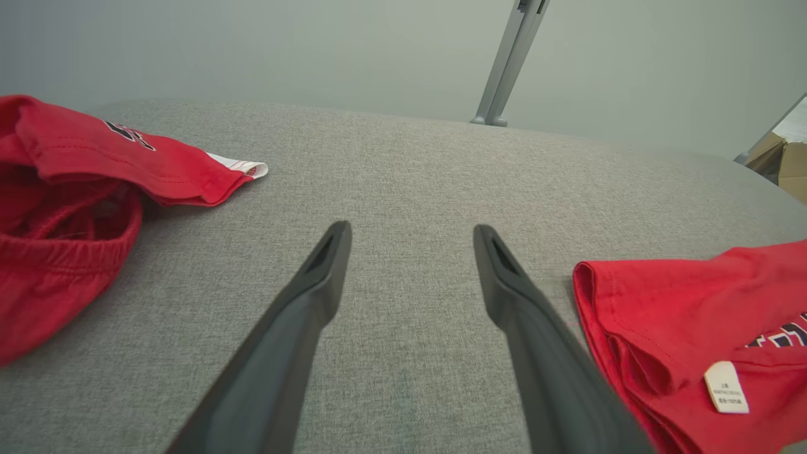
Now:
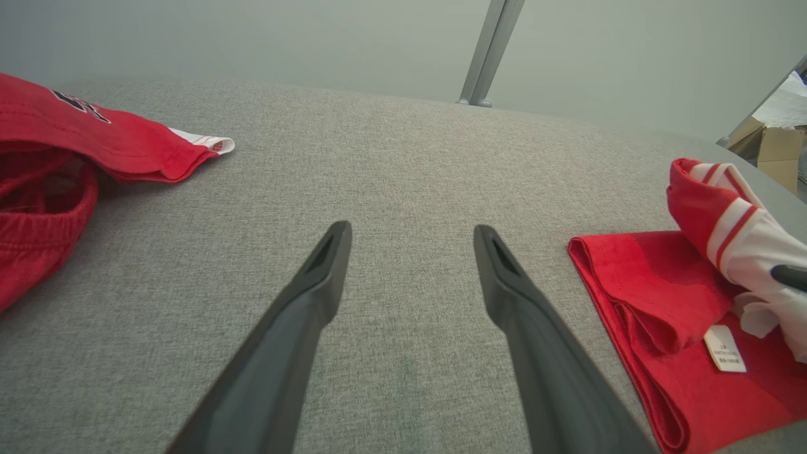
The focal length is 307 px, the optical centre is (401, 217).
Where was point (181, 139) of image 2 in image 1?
[218, 164]
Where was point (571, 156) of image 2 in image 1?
[591, 178]
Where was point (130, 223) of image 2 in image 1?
[171, 246]
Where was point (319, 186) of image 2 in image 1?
[348, 210]
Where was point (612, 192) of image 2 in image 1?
[634, 214]
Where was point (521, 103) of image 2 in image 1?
[537, 120]
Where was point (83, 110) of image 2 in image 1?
[132, 139]
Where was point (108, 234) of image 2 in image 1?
[152, 257]
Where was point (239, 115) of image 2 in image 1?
[269, 138]
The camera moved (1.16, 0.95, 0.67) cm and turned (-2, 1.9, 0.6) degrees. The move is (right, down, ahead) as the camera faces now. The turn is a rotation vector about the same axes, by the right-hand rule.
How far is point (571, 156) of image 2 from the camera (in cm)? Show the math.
Match in image 1: (591, 178)
Lens distortion: small
With the camera's turn undone = (591, 178) rotated by (2, -1.9, -0.6) degrees = (578, 166)
Disparity in y = 166 - 156 = 10 px
Pixels from centre = 166 - 217 = -51 px
Depth = (focal length * move down - pixels from centre * move ahead) / disparity = (307 * 0.95 - (-51) * 0.67) / 10 = (291.65 - (-34.17)) / 10 = 325.82 / 10 = 32.6 cm
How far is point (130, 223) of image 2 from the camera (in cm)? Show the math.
Match in image 1: (171, 246)
Lens distortion: too large to triangulate
Estimated depth ≈ 17.6 cm
